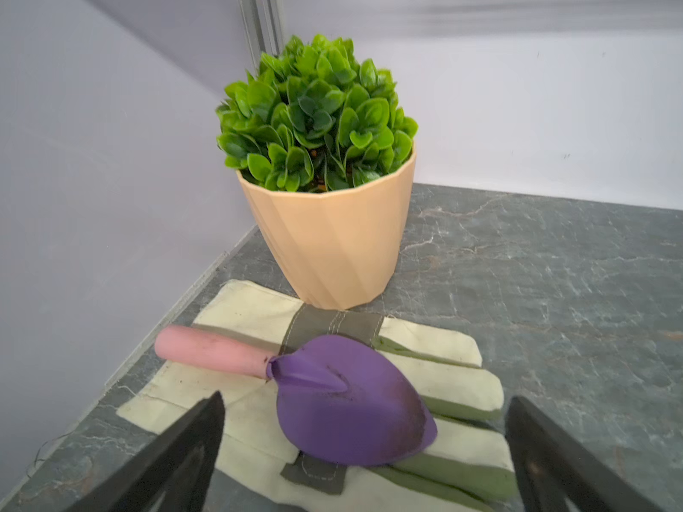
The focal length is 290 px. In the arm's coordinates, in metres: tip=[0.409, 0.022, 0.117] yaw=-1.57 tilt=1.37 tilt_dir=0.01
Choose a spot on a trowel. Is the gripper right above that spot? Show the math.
Trowel: pixel (351, 412)
Spot straight below the gripper: (364, 506)
Gap right in the picture ≈ -0.006 m
Gap up in the picture ≈ 0.038 m
Picture right, in the arm's axes = (cos(yaw), sin(yaw)) = (cos(-1.57), sin(-1.57)) = (0.001, -1.000)
Picture up, in the arm's axes = (-sin(yaw), cos(yaw)) = (1.000, 0.001)
Move = gap right × picture right + gap up × picture up = -0.006 × (0.001, -1.000) + 0.038 × (1.000, 0.001) = (0.038, 0.006) m
New position = tip + move = (0.409, 0.022) + (0.038, 0.006) = (0.447, 0.028) m
Length of the move = √(0.038² + 0.006²) = 0.038 m
Lined up (within 0.02 m)? 0.038 ≥ 0.02, so no
